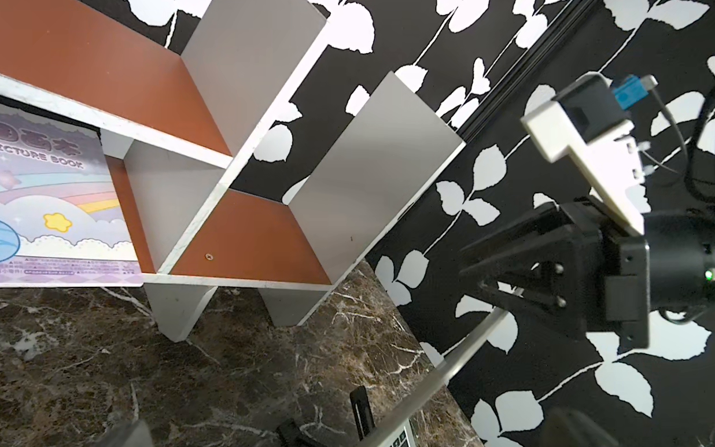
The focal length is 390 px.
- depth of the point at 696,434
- about 65.5 centimeters
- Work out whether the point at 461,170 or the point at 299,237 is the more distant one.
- the point at 461,170
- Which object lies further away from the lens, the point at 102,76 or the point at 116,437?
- the point at 102,76
